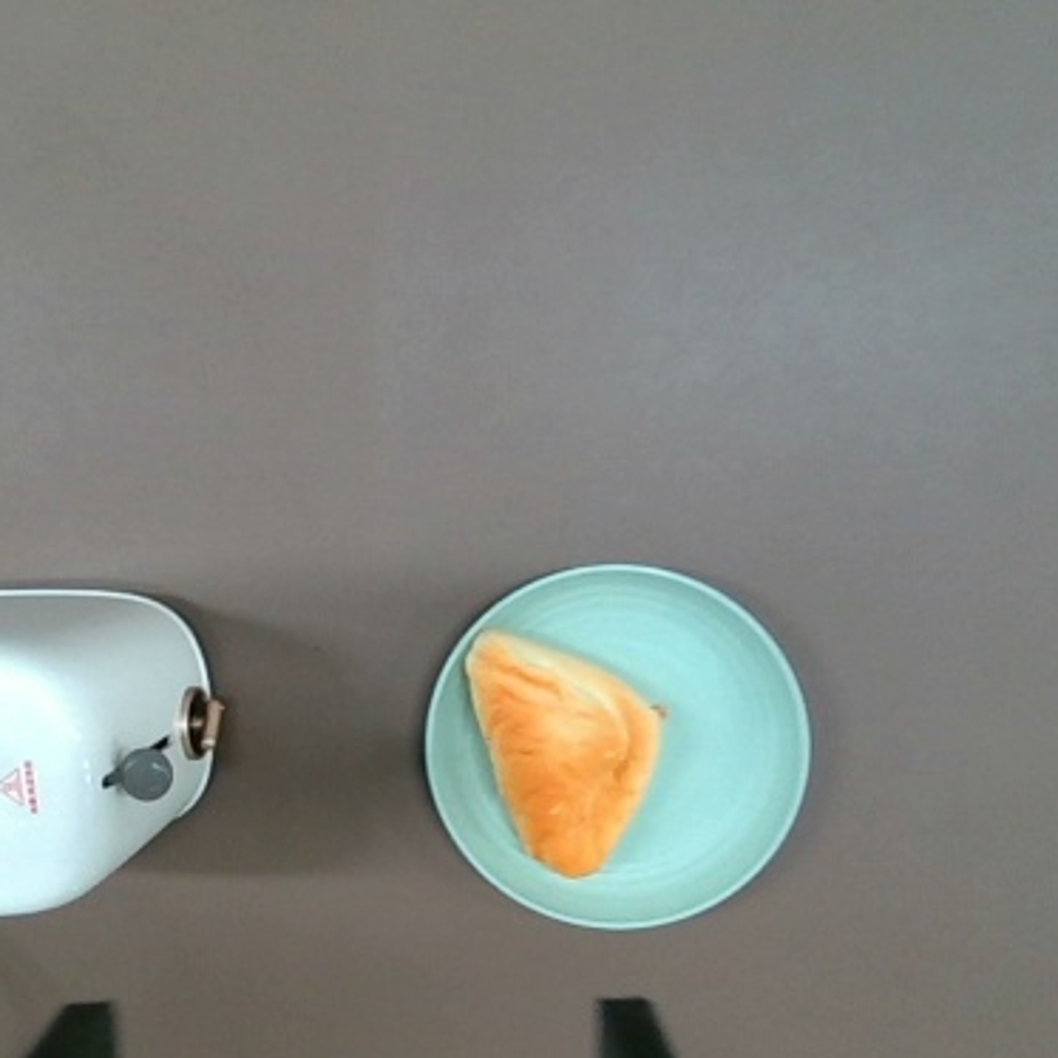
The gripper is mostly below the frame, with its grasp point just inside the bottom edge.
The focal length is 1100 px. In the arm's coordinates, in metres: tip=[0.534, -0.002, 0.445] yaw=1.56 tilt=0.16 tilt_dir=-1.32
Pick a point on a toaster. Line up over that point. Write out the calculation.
Toaster: pixel (78, 707)
Going straight down, the gripper lands at: (543, 598)
Gap right in the image ≈ -0.192 m
Gap up in the image ≈ -0.026 m
Image right, in the arm's axes = (cos(yaw), sin(yaw)) = (cos(1.56), sin(1.56)) = (0.011, 1.000)
Image up, in the arm's axes = (-sin(yaw), cos(yaw)) = (-1.000, 0.011)
Move = gap right * image right + gap up * image up = -0.192 * (0.011, 1.000) + (-0.026) * (-1.000, 0.011) = (0.024, -0.192) m
Goal = tip + move = (0.534, -0.002) + (0.024, -0.192) = (0.558, -0.194) m
Length of the move = sqrt(0.024^2 + (-0.192)^2) = 0.193 m
Lined up already (within 0.02 m)? 0.193 >= 0.02, so no
